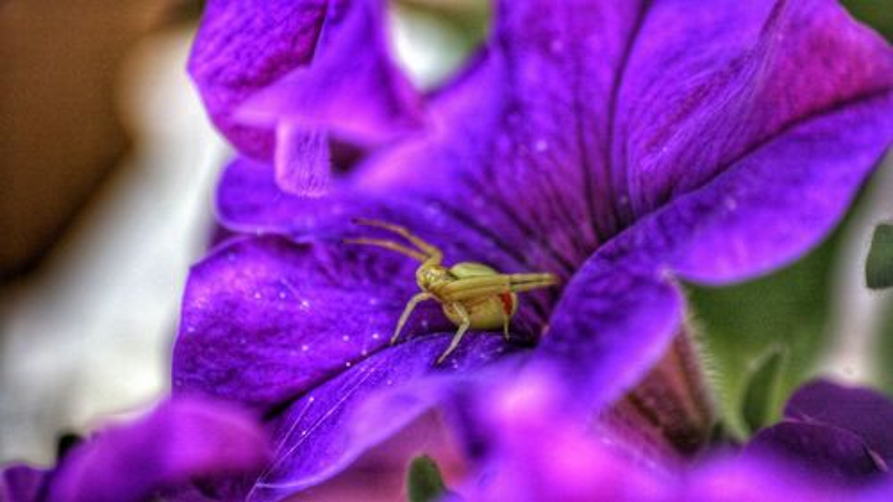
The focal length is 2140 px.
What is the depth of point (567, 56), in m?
0.20
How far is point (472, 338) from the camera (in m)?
0.20
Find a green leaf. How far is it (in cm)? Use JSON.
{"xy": [763, 392], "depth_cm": 20.6}
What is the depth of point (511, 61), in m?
0.20
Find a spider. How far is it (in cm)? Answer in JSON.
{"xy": [458, 286], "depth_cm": 19.5}
